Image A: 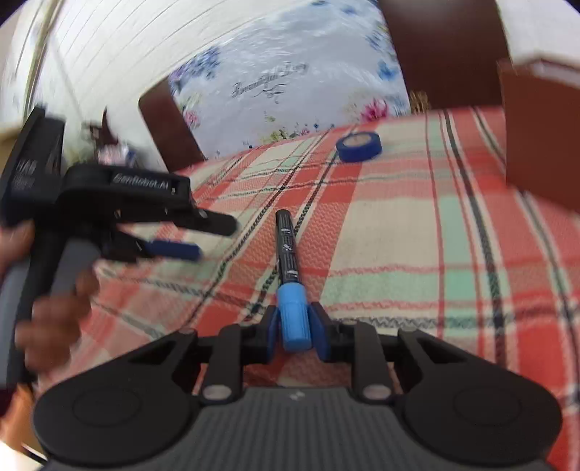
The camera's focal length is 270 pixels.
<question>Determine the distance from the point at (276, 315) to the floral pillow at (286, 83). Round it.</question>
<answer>0.44 meters.</answer>
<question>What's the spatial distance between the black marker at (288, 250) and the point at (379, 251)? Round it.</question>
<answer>0.06 meters.</answer>
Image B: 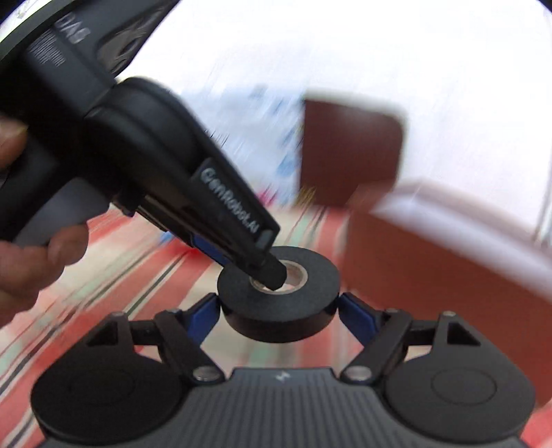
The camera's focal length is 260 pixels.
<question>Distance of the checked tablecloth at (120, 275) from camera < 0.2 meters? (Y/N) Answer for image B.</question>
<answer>N.</answer>
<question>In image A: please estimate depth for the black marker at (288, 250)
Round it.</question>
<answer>0.18 meters.</answer>
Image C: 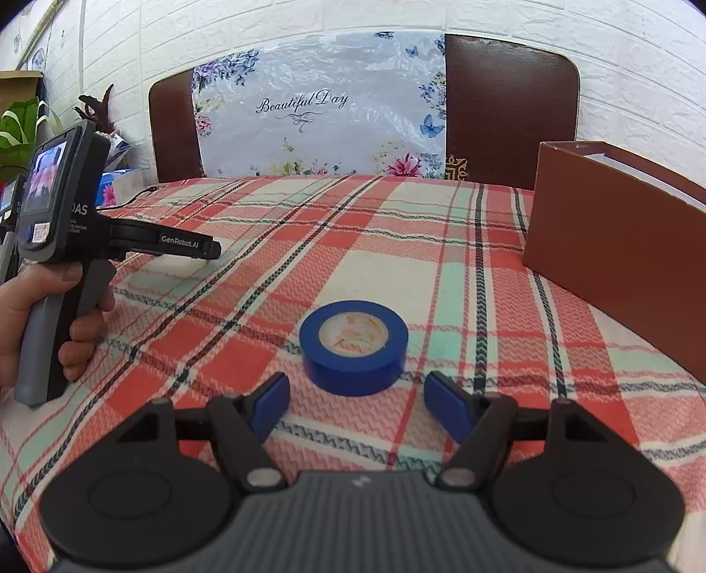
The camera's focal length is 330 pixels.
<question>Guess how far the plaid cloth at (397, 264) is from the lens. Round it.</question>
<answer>0.25 meters.</answer>
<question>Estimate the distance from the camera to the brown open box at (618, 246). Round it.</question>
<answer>0.17 meters.</answer>
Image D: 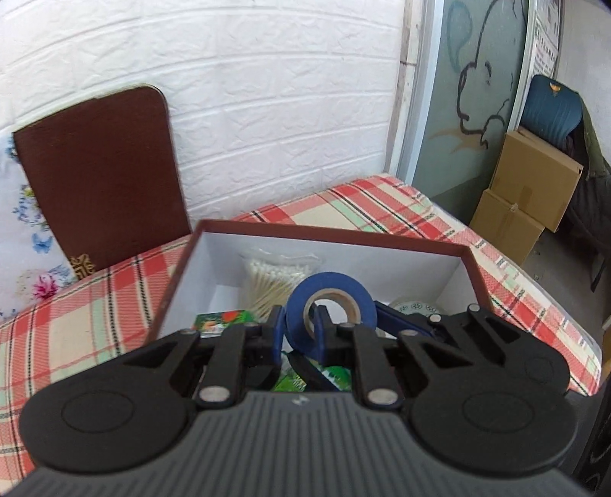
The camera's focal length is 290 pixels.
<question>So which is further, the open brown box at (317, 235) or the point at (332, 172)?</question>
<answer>The point at (332, 172).</answer>
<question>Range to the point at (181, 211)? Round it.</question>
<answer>0.39 meters.</answer>
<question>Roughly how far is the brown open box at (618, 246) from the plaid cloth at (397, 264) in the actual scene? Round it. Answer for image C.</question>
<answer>0.17 meters.</answer>
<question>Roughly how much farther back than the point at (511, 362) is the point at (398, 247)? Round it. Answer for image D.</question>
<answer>0.17 meters.</answer>
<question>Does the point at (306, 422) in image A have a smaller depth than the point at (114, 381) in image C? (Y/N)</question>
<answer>Y.</answer>
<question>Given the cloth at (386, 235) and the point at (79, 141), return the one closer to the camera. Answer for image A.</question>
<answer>The cloth at (386, 235).</answer>
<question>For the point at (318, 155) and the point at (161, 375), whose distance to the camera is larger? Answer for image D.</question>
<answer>The point at (318, 155).</answer>
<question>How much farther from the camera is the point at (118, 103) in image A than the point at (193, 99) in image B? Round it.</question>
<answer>0.11 meters.</answer>
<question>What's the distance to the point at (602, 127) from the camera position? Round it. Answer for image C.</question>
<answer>0.35 meters.</answer>
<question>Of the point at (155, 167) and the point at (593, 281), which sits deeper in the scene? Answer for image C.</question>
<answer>The point at (155, 167).</answer>
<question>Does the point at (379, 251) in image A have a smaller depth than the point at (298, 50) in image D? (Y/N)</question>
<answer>Y.</answer>
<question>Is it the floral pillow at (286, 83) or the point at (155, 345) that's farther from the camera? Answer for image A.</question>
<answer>The floral pillow at (286, 83).</answer>
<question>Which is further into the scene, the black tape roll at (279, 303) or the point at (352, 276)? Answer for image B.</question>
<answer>The point at (352, 276).</answer>
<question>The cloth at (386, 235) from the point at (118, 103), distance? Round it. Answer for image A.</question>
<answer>0.82 meters.</answer>
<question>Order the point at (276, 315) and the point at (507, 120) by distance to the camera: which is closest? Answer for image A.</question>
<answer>The point at (276, 315).</answer>
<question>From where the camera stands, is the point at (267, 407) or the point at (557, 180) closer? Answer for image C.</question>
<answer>The point at (267, 407).</answer>
